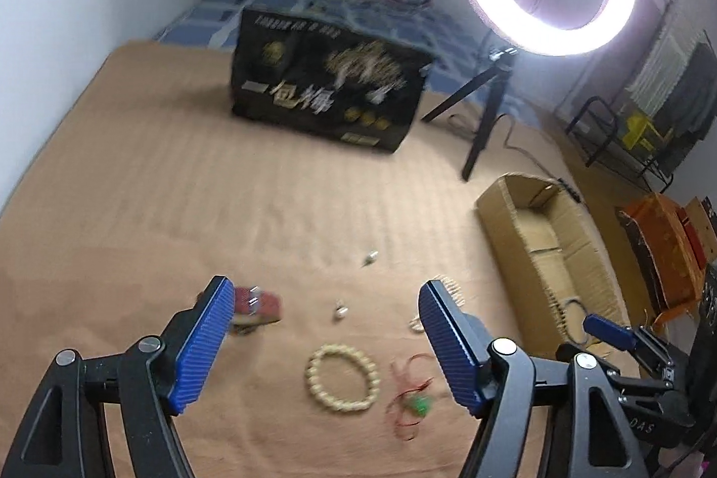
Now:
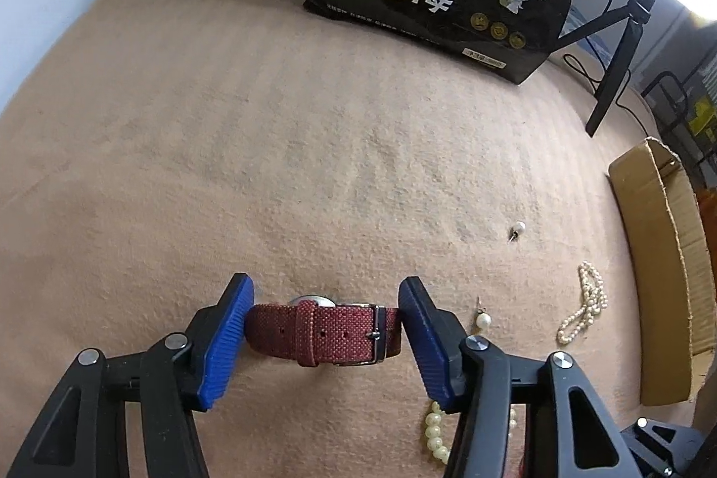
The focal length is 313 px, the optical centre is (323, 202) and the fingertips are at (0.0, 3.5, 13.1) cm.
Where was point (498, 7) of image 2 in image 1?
[365, 101]
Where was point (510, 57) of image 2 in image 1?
[380, 135]
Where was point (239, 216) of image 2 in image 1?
[190, 257]
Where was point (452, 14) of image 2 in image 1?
[331, 112]
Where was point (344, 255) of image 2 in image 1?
[250, 275]
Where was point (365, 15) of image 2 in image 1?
[271, 119]
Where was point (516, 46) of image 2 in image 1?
[381, 128]
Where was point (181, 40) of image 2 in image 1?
[149, 140]
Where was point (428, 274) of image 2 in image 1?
[300, 286]
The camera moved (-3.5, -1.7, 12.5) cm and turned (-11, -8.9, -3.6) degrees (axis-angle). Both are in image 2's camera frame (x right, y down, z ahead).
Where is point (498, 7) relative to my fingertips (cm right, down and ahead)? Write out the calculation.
In image 1: (365, 101)
Lens distortion: too large to triangulate
Estimated depth ≈ 19.9 cm
Right of the camera ≈ 15.1 cm
Down from the camera ≈ -16.8 cm
From the fingertips = (right, down, depth) − fingertips = (15.1, -16.8, 19.9) − (0.0, 3.5, 13.1) = (15.1, -20.3, 6.8) cm
If I closed now, would that point be between the fingertips? no
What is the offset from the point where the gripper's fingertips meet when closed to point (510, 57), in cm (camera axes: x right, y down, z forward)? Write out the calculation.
In image 1: (380, 135)
Lens distortion: too large to triangulate
Estimated depth ≈ 23.0 cm
Right of the camera ≈ 17.4 cm
Down from the camera ≈ -13.5 cm
From the fingertips = (right, down, depth) − fingertips = (17.4, -13.5, 23.0) − (0.0, 3.5, 13.1) = (17.4, -17.0, 9.9) cm
If I closed now, would that point be between the fingertips? no
